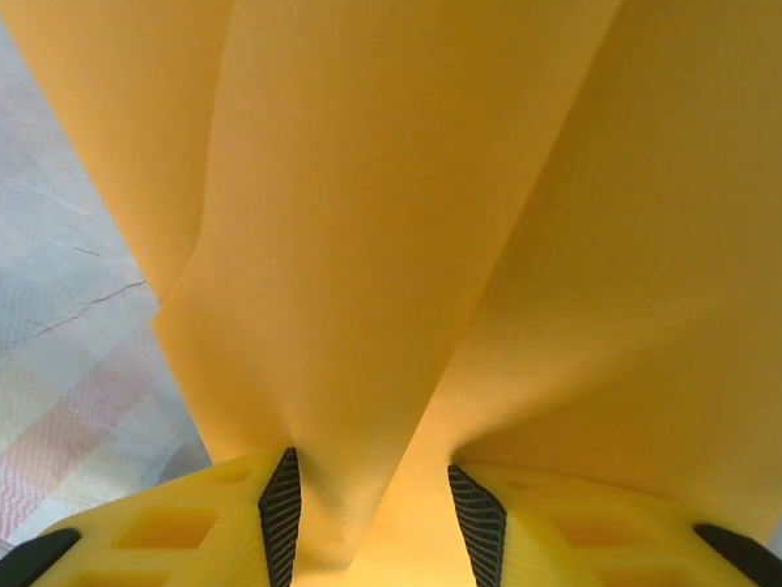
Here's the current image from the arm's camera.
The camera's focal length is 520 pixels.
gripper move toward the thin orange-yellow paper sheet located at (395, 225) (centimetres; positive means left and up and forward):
-0.1, +5.1, -1.0
